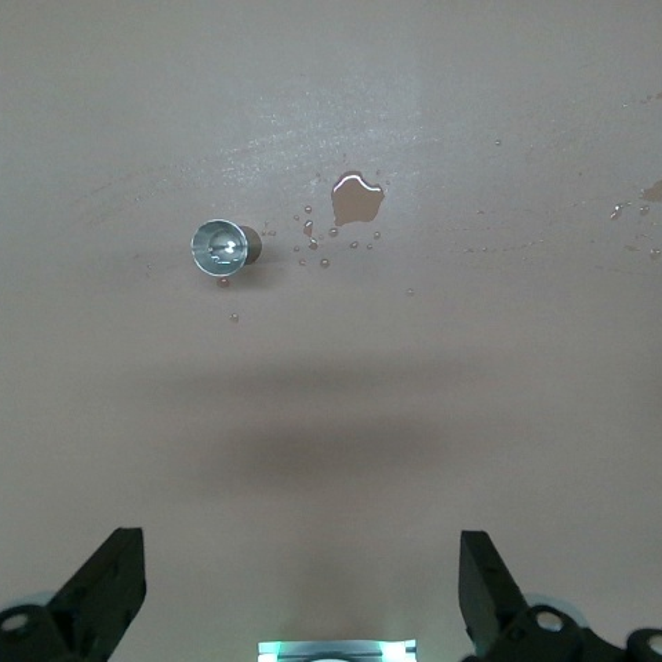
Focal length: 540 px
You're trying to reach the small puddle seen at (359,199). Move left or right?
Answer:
Right!
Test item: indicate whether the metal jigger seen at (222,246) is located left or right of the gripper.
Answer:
Confirmed: left.
